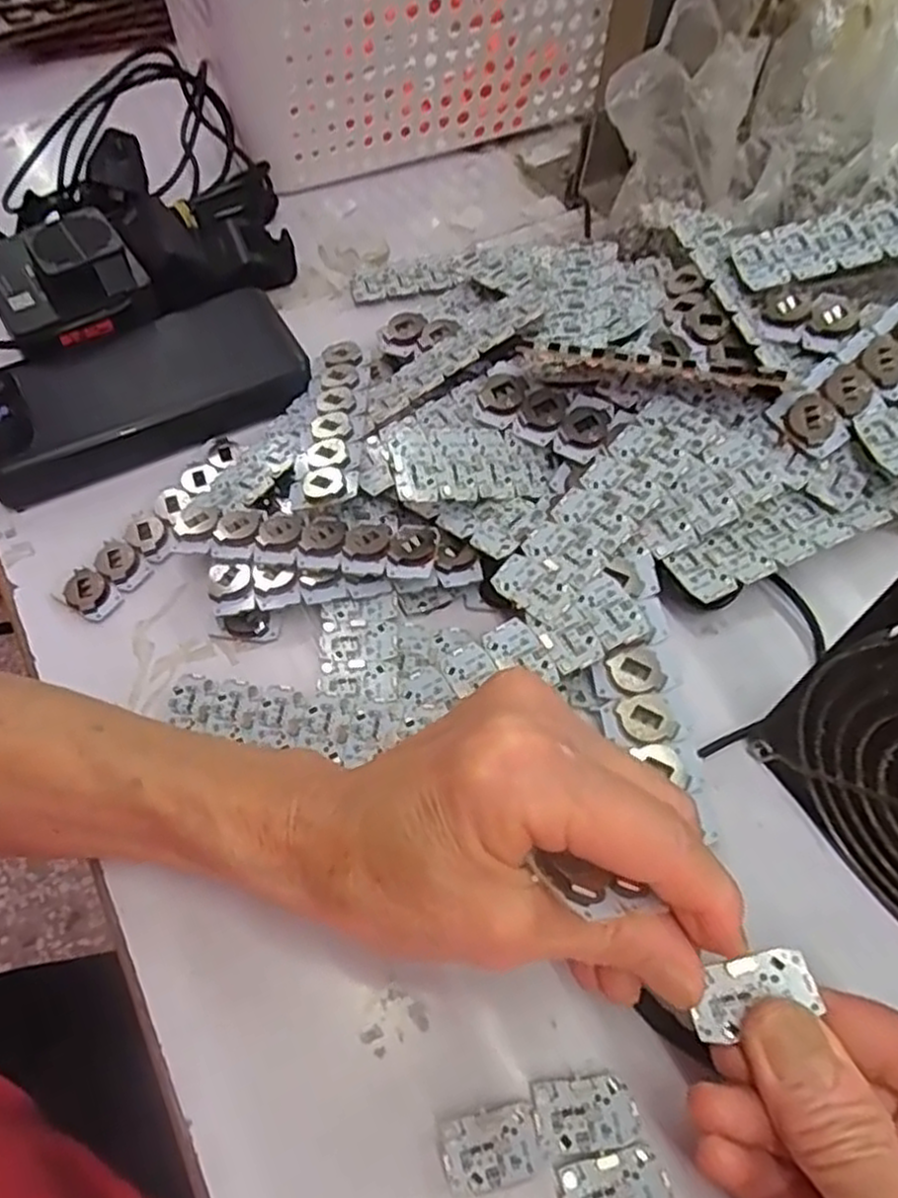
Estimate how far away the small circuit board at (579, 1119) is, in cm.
21.5
